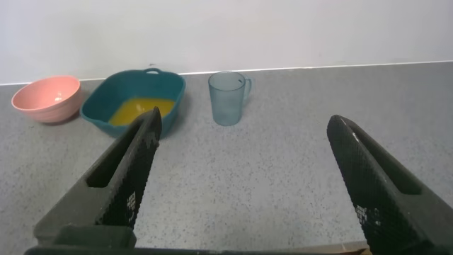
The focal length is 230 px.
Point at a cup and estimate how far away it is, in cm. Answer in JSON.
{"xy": [228, 98], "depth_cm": 50.6}
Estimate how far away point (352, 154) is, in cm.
10.0
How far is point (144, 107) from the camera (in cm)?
62.7
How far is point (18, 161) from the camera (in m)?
0.495
